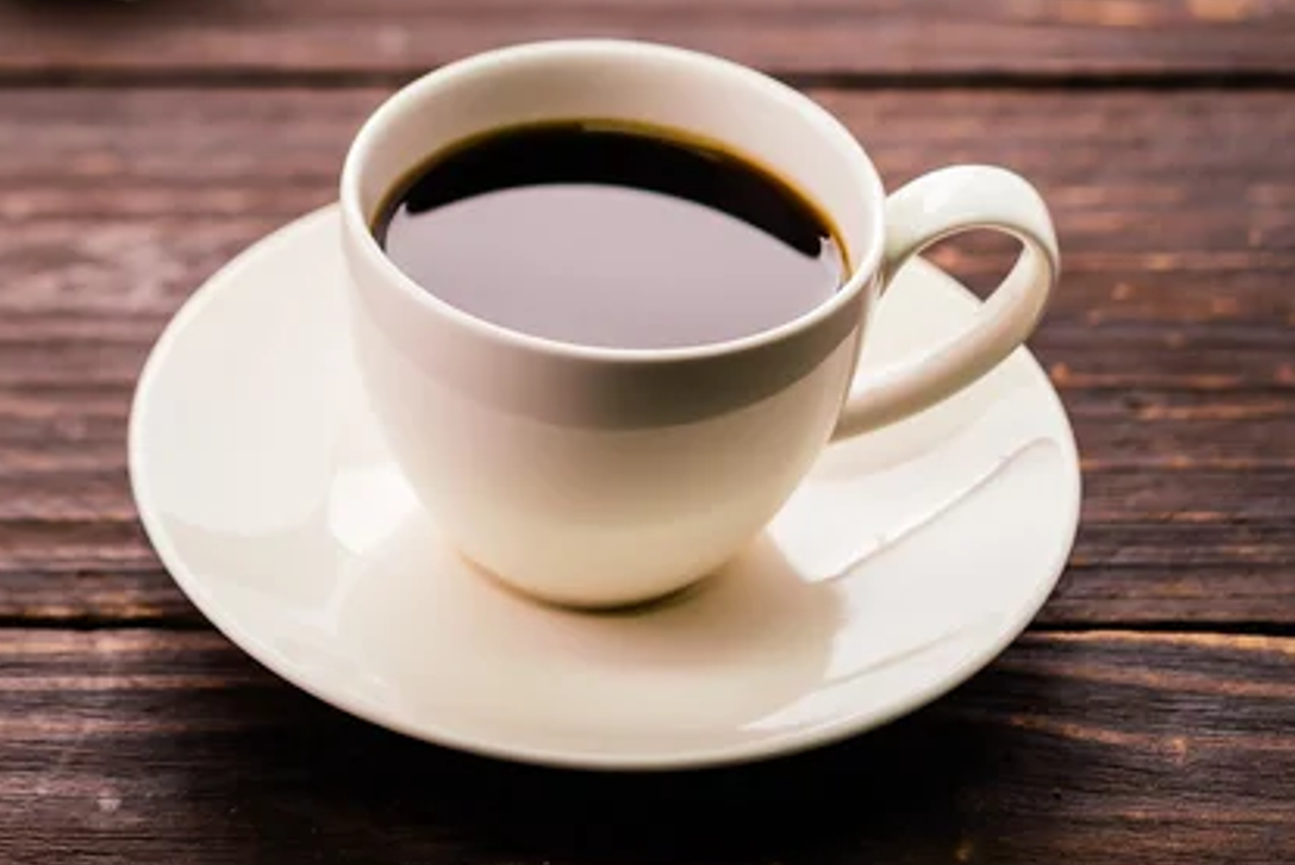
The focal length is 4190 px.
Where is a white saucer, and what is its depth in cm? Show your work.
Pixel: (588, 679)
Endpoints: (138, 501), (1046, 594)
Apparent size = √((1046 − 138)² + (594 − 501)²) = 913 px
Physical size ≈ 13.9 cm
Depth = focal length × physical size ÷ apparent size = 4190 × 13.9 ÷ 913 = 63.8 cm
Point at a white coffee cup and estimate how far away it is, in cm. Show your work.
Pixel: (653, 416)
Endpoints: (372, 404), (1053, 229)
Apparent size = √((1053 − 372)² + (404 − 229)²) = 703 px
Physical size ≈ 10.4 cm
Depth = focal length × physical size ÷ apparent size = 4190 × 10.4 ÷ 703 = 62.0 cm
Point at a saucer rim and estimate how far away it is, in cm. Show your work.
Pixel: (578, 757)
Endpoints: (129, 485), (1000, 654)
Apparent size = √((1000 − 129)² + (654 − 485)²) = 887 px
Physical size ≈ 13.0 cm
Depth = focal length × physical size ÷ apparent size = 4190 × 13.0 ÷ 887 = 61.4 cm
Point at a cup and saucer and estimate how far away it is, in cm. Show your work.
Pixel: (616, 463)
Endpoints: (129, 463), (1075, 454)
Apparent size = √((1075 − 129)² + (463 − 454)²) = 946 px
Physical size ≈ 14.3 cm
Depth = focal length × physical size ÷ apparent size = 4190 × 14.3 ÷ 946 = 63.3 cm
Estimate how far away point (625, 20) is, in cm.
80.8
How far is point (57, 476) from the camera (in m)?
0.686
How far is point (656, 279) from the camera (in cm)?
64.2
